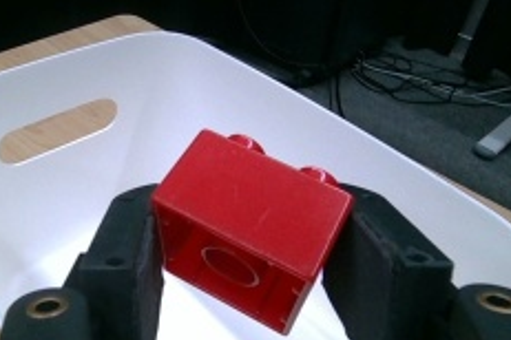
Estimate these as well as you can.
Operator: 0.013 m wide hole, the red brick at pixel (251, 228) pass or not
Robot: no
Operator: What's the depth to the red brick at pixel (251, 228)?
Robot: It's 0.086 m away.
